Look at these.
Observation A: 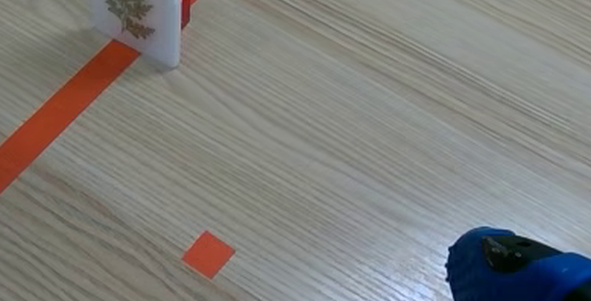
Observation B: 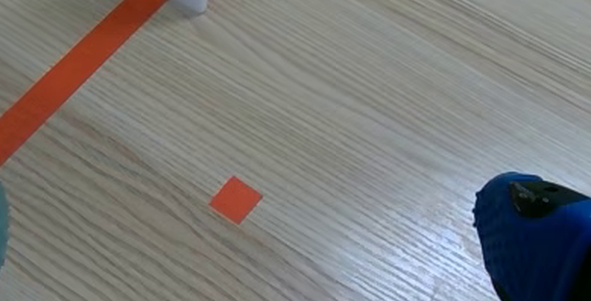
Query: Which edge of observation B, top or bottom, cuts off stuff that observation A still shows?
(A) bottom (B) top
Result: B
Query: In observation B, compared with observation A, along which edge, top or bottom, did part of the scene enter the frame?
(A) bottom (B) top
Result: A
